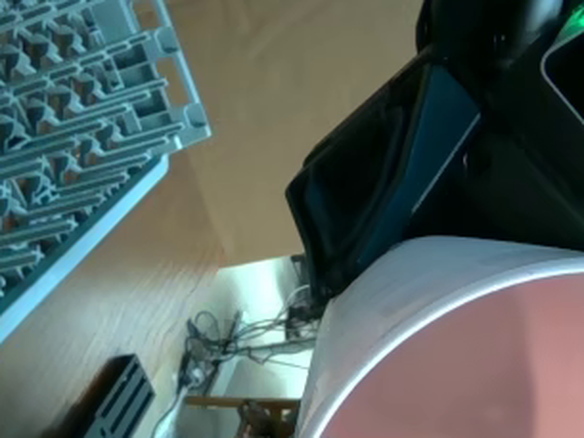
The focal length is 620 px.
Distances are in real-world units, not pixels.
Point (481, 159) and point (144, 358) are 0.619 metres apart.
In camera coordinates, point (481, 159) has a depth of 0.178 metres.
In the real scene, point (22, 305) and point (87, 308) are separated by 0.136 metres, point to point.
Of point (569, 96) and point (22, 305), the one sitting further away is point (22, 305).
The camera is separated from point (144, 358) by 0.724 metres.
Point (372, 138) is at a depth of 0.181 metres.
